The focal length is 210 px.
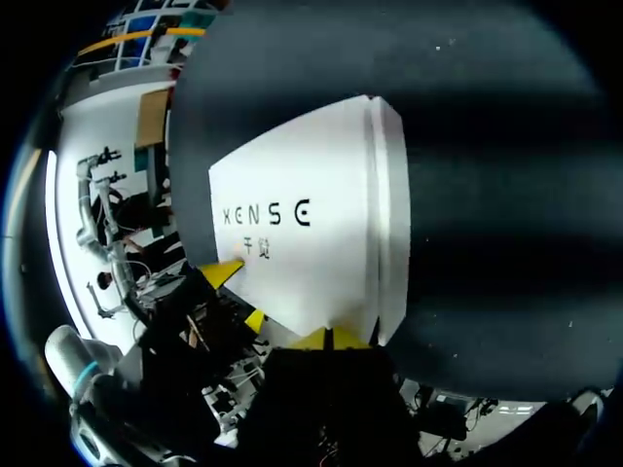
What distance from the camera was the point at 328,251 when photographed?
10.1cm

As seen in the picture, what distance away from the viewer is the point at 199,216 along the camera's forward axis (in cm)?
37.3

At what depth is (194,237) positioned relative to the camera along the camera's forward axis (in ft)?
1.443

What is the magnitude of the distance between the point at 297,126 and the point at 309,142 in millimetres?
15

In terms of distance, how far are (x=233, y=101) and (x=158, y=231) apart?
2.728 metres

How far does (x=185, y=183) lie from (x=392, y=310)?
0.526 meters

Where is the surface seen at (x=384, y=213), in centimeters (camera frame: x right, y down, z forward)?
(2.7, -1.6, 8.9)

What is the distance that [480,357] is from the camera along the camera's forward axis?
0.112 m

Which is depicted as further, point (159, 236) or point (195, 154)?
point (159, 236)

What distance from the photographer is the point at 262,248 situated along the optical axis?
138 millimetres

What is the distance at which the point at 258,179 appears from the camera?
127 mm

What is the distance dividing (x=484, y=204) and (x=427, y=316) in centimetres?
9.1

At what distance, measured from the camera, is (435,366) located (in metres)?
0.143

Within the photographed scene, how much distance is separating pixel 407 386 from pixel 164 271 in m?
3.006

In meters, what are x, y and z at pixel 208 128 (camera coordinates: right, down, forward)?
(-0.199, -0.205, 0.261)

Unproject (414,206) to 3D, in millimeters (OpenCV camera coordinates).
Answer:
(57, -27, 121)

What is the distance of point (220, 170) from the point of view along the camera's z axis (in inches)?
6.58

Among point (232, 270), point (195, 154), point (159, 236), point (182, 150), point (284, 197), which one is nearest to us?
point (284, 197)

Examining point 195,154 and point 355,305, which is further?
point 195,154

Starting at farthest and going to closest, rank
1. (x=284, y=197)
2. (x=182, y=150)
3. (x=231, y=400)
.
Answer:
(x=231, y=400), (x=182, y=150), (x=284, y=197)

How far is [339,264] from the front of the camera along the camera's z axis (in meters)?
0.099

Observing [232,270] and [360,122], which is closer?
[360,122]

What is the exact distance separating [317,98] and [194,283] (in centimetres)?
18.1
